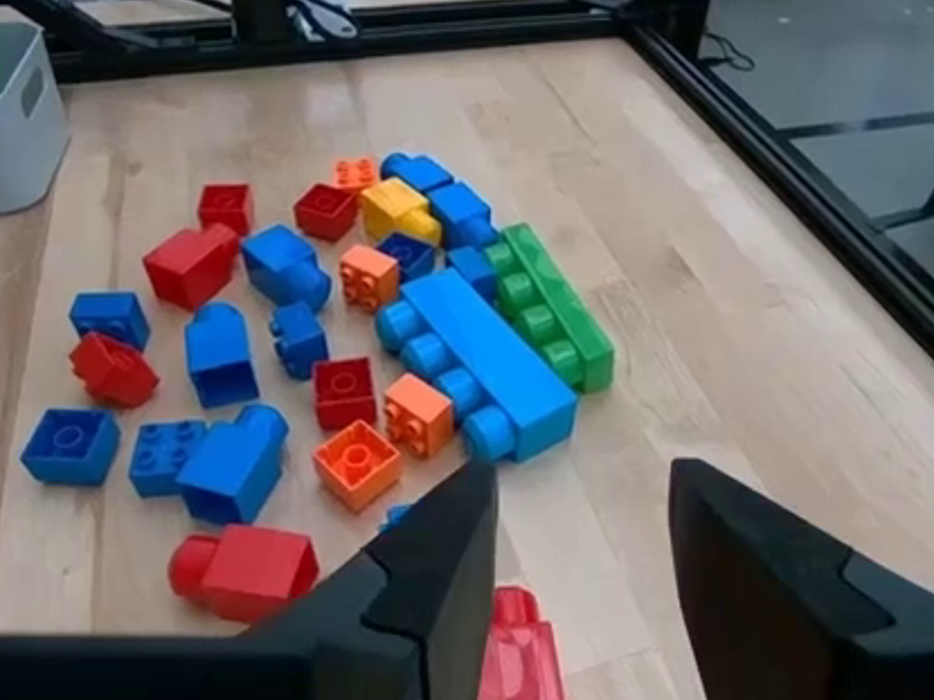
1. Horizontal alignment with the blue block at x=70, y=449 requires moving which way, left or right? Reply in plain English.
Pretty sure it's left.
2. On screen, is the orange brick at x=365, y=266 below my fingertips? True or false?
False.
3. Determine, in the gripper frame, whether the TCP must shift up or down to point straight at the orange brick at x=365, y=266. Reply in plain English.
For pointing at the orange brick at x=365, y=266, the required vertical shift in the gripper's own frame is down.
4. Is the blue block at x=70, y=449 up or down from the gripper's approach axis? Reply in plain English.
In the gripper's own frame, pointing straight at the blue block at x=70, y=449 requires the gripper to move down.
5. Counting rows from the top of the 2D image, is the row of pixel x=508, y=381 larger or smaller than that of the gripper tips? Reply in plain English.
The row number is smaller for pixel x=508, y=381.
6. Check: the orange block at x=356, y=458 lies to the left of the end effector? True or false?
True
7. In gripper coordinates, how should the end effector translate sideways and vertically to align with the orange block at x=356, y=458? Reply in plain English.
The gripper should go 9 cm to the left and 12 cm down.
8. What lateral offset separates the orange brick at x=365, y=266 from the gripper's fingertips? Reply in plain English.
My estimate is 10 cm to the left.
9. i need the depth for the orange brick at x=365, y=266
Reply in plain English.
Roughly 45 cm.
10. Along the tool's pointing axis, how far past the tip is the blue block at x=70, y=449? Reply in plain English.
22 cm ahead.
